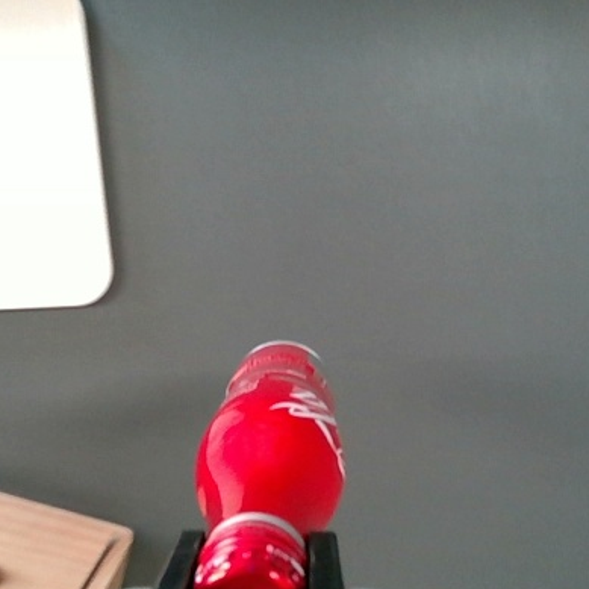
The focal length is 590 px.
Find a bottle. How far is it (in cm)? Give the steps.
Pixel: (270, 473)
Edge pixels: (199, 501), (337, 504)
Apparent size = √((337 - 199)² + (504 - 501)²) = 138 px
Real size ≈ 4.2 cm
Distance from the camera = focal length × real size / apparent size = 590 × 4.2 / 138 = 18.0 cm
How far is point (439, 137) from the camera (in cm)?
49.1
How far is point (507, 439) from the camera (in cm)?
55.4
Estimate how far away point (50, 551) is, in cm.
50.1
